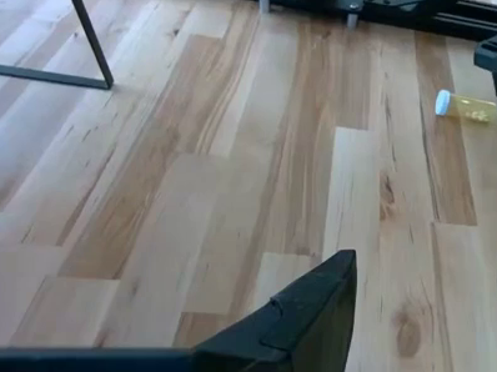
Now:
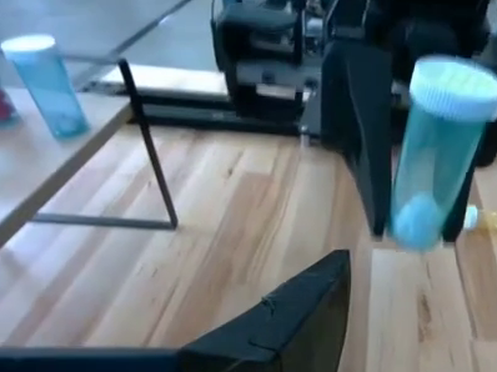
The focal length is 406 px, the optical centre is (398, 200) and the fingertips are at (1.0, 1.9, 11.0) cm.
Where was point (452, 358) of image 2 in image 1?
[412, 237]
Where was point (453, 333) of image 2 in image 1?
[415, 215]
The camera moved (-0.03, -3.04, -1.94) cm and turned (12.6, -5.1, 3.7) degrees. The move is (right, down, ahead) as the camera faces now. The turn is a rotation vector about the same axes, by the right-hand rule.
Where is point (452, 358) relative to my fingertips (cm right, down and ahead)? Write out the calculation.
Match in image 1: (412, 237)
Lens distortion: small
Corrected for the turn = (412, 237) rotated by (-12.6, 5.1, -3.7) degrees = (455, 329)
Shift in y = 329 − 358 = -29 px
Pixels from centre = 329 − 200 = 129 px
Depth = (focal length × move down − pixels from centre × move ahead) / shift = (406 × (-3.04) − 129 × (-1.94)) / (-29) = (-1234.24 − (-250.26)) / (-29) = -983.98 / (-29) = 33.9 cm
Right of the camera = (x − centre x) × depth / focal length = (452 − 398) × 33.9 / 406 = 4.5 cm
Down from the camera = (y − centre y) × depth / focal length = (358 − 200) × 33.9 / 406 = 13.2 cm
Offset = (right, down, depth) − fingertips = (4.5, 13.2, 33.9) − (1.0, 1.9, 11.0) = (3.5, 11.3, 22.9) cm
Would closing now pinch that exact spot? no
